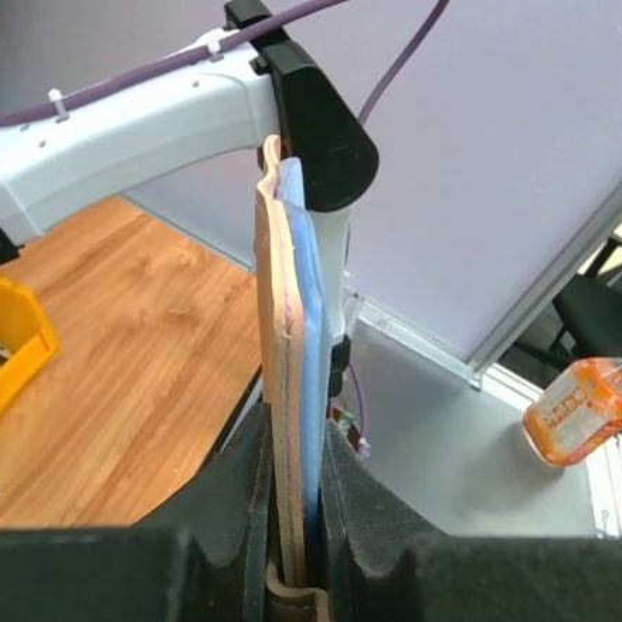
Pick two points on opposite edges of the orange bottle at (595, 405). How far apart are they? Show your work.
True size: about 10.3 cm
Opposite edges: (563, 373), (620, 430)
Size in the image = sqrt((620 - 563)^2 + (430 - 373)^2) = 81 px
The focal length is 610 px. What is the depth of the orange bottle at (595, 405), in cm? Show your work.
Depth = focal length * true size / size in the image = 610 * 10.3 / 81 = 77.6 cm
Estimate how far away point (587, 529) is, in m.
0.826
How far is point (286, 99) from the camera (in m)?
0.350
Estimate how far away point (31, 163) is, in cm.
33.2
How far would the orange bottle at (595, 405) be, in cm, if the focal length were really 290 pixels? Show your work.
Depth = focal length * true size / size in the image = 290 * 10.3 / 81 = 36.9 cm
